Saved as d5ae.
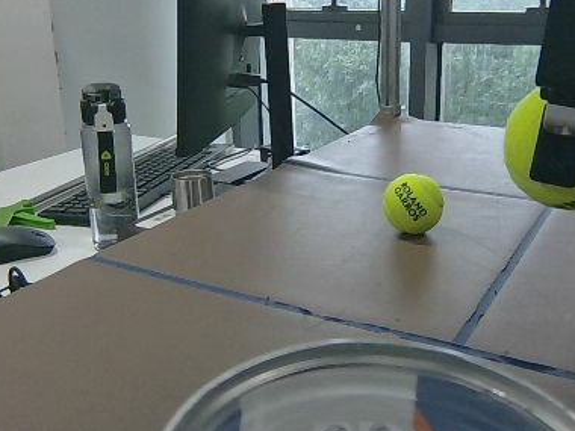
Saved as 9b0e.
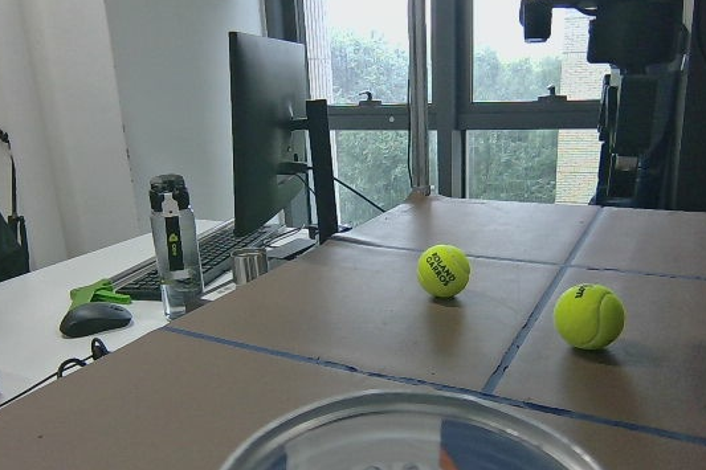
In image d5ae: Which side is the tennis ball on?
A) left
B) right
B
